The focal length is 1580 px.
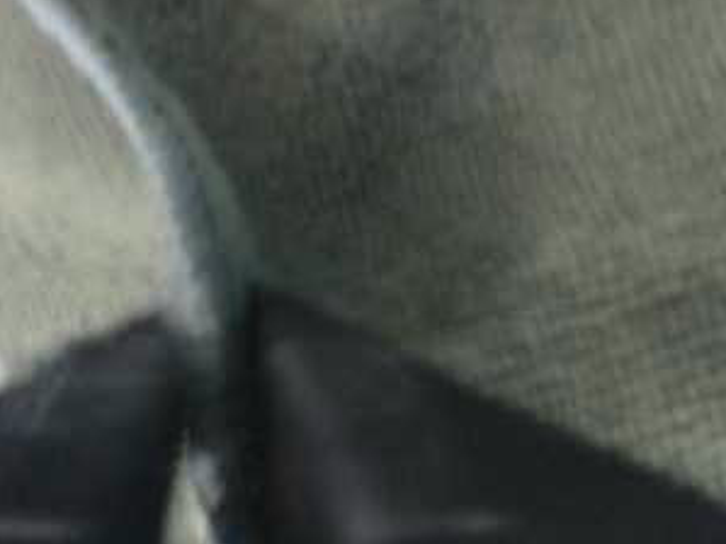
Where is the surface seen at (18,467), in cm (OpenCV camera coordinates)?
(-2.2, 1.3, 10.0)

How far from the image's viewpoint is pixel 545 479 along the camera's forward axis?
0.332 feet

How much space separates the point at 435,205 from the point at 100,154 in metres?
0.04

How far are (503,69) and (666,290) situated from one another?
30mm

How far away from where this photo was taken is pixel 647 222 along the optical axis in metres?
0.17

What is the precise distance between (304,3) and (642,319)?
2.01 inches

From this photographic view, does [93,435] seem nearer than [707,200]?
Yes

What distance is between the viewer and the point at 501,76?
0.18 meters

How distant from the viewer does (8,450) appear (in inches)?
4.07

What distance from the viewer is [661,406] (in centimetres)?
17.0

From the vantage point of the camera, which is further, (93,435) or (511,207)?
(511,207)

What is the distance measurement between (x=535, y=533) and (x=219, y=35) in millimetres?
100

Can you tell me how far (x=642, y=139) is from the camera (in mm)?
177

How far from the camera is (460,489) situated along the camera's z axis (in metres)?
0.10

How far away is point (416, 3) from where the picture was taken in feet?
0.59

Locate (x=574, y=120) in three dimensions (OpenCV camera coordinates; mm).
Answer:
(23, -17, 178)

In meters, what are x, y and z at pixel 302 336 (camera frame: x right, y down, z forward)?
(-0.005, 0.006, 0.140)

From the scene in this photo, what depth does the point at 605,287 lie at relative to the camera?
173mm

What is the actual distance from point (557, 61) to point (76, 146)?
0.183ft

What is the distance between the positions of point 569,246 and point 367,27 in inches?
1.30

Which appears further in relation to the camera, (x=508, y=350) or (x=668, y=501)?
(x=508, y=350)
